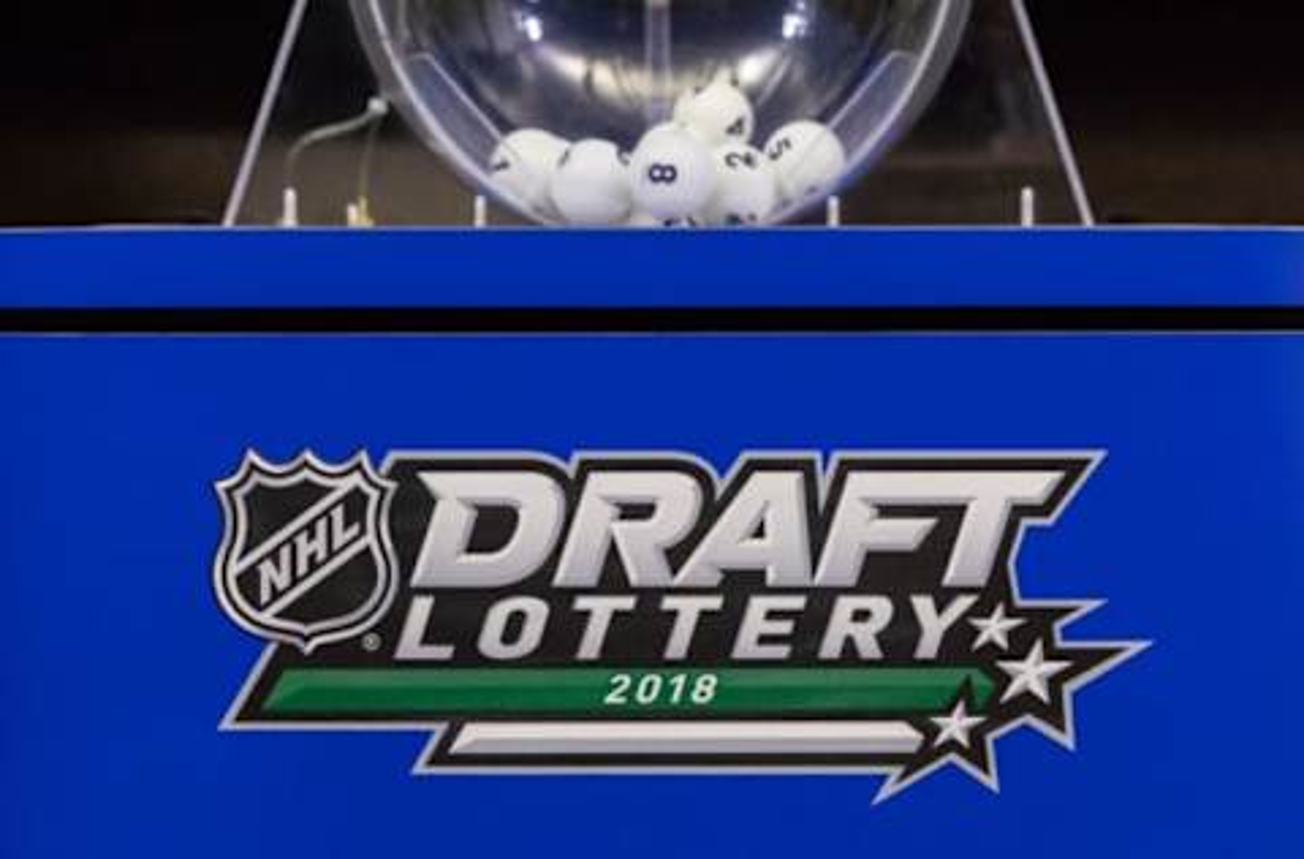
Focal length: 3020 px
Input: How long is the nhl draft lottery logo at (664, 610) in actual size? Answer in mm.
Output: 361 millimeters
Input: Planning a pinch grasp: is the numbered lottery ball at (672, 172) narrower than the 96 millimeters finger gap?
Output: yes
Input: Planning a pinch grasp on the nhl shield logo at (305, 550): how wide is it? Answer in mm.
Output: 77 millimeters
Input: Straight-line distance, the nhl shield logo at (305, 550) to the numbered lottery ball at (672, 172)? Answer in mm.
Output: 248 millimeters
